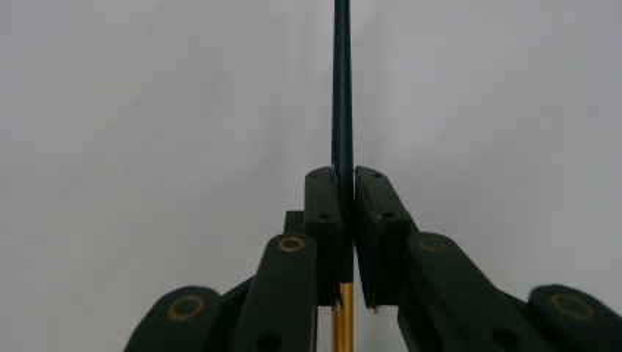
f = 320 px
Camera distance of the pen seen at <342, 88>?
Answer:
That's 3.7 in.
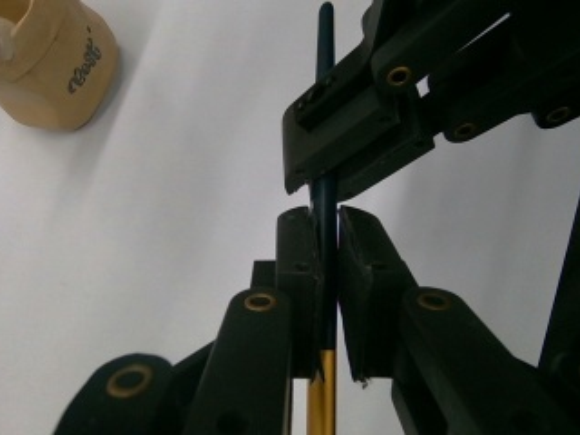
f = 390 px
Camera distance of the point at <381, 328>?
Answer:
That's 3.0 in.
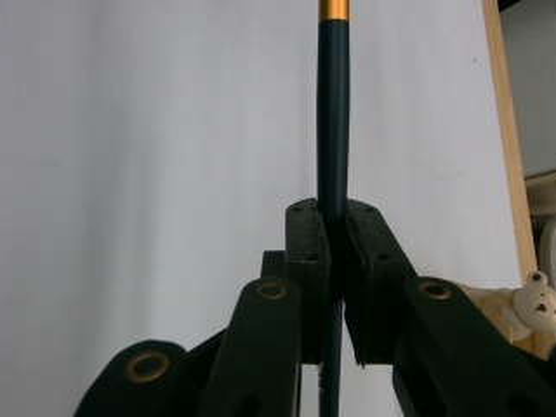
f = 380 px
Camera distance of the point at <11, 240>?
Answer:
That's 6.3 in.
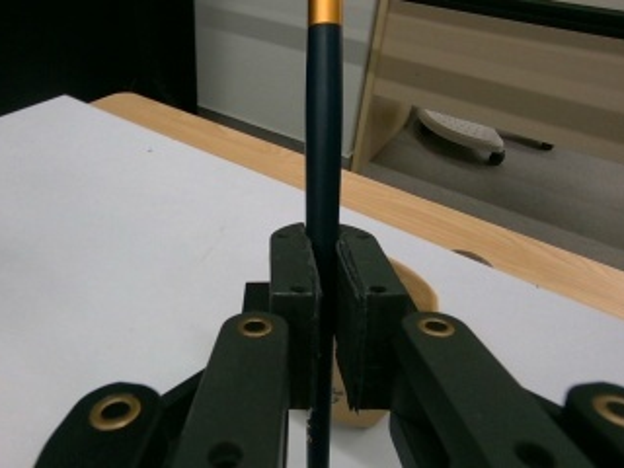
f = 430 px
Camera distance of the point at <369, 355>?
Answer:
That's 3.1 in.
